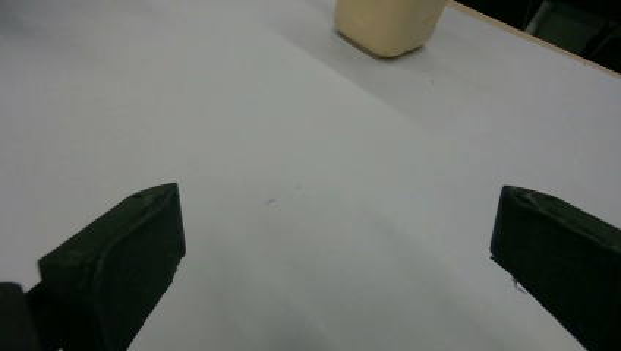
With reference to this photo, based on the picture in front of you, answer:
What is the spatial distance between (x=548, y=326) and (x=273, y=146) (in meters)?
0.177

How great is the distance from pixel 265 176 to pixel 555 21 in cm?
166.6

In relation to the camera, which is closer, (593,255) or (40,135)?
(593,255)

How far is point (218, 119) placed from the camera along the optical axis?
8.64 inches

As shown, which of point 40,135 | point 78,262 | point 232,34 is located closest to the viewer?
point 78,262

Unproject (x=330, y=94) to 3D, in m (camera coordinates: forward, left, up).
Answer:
(0.254, -0.016, 0.064)

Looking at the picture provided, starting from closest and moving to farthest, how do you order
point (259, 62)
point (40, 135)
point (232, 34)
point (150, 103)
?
point (40, 135) < point (150, 103) < point (259, 62) < point (232, 34)

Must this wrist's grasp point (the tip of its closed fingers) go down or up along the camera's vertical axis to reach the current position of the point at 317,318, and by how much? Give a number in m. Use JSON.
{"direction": "down", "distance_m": 0.058}

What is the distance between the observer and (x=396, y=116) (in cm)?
24.7

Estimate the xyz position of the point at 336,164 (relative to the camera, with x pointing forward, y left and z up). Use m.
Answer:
(0.206, -0.017, 0.007)

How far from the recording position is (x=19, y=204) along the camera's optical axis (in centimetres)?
16.0

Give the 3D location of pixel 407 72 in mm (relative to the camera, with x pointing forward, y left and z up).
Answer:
(292, -90, 94)

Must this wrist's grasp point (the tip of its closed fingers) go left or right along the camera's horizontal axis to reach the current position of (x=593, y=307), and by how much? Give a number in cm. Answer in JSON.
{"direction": "right", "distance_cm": 4.8}

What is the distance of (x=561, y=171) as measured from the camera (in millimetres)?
230

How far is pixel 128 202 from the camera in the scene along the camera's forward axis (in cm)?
7.4

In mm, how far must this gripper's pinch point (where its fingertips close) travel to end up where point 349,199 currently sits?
78

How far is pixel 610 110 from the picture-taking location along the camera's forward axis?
29.4 cm

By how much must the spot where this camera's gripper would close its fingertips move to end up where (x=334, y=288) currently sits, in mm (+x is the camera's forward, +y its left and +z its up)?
(41, -3, -48)

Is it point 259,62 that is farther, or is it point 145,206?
point 259,62

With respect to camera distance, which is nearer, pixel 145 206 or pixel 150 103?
pixel 145 206

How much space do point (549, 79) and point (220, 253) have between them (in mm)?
354

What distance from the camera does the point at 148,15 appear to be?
0.982ft

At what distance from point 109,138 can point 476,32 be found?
389 millimetres

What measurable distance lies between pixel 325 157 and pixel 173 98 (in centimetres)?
11.8

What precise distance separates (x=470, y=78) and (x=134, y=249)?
320 mm

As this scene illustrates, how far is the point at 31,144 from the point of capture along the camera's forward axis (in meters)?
0.185

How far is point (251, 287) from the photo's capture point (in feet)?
0.486
